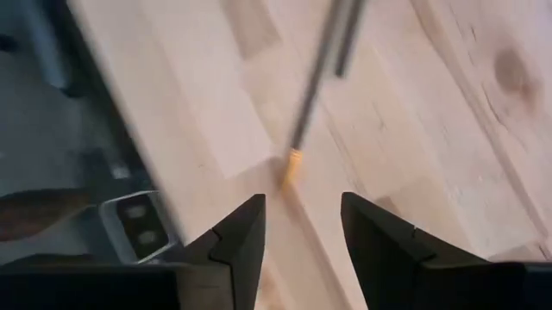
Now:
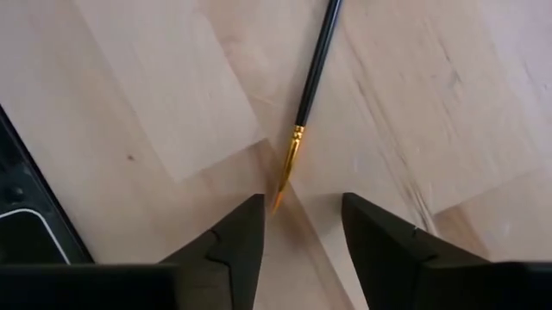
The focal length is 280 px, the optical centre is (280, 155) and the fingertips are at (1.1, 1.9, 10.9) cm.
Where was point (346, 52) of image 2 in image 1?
[322, 112]
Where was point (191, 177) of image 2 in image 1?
[234, 176]
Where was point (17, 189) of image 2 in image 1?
[146, 179]
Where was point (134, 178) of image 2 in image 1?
[204, 176]
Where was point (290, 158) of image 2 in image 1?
[289, 166]
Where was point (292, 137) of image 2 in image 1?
[291, 155]
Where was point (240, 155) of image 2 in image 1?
[262, 164]
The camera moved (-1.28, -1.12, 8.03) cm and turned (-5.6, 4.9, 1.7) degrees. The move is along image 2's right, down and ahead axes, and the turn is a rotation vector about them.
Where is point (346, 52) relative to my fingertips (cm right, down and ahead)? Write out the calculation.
Match in image 1: (322, 112)
Lens distortion: small
Corrected for the turn = (322, 112) rotated by (5.6, -4.9, -1.7) degrees = (297, 83)
Disparity in x = 297 - 346 = -49 px
Pixels from centre = 297 - 280 = 17 px
Depth = (focal length * move right - pixels from centre * move ahead) / disparity = (280 * (-1.28) - 17 * 8.03) / (-49) = (-358.4 - 136.51) / (-49) = -494.91 / (-49) = 10.1 cm
Right of the camera = (x - centre x) * depth / focal length = (346 - 280) * 10.1 / 280 = 2.4 cm
Down from the camera = (y - centre y) * depth / focal length = (52 - 155) * 10.1 / 280 = -3.7 cm
From the fingertips = (right, down, depth) - fingertips = (2.4, -3.7, 10.1) - (1.1, 1.9, 10.9) = (1.3, -5.6, -0.8) cm
Is that point where the fingertips would close? no
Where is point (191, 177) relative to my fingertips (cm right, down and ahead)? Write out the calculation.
Match in image 1: (234, 176)
Lens distortion: small
Corrected for the turn = (234, 176) rotated by (5.6, -4.9, -1.7) degrees = (209, 150)
Disparity in y = 150 - 177 = -27 px
Pixels from centre = 150 - 155 = -5 px
Depth = (focal length * move down - pixels from centre * move ahead) / disparity = (280 * (-1.12) - (-5) * 8.03) / (-27) = (-313.6 - (-40.15)) / (-27) = -273.45 / (-27) = 10.1 cm
Right of the camera = (x - centre x) * depth / focal length = (191 - 280) * 10.1 / 280 = -3.2 cm
Down from the camera = (y - centre y) * depth / focal length = (177 - 155) * 10.1 / 280 = 0.8 cm
From the fingertips = (right, down, depth) - fingertips = (-3.2, 0.8, 10.1) - (1.1, 1.9, 10.9) = (-4.3, -1.1, -0.8) cm
Is that point where the fingertips would close? maybe
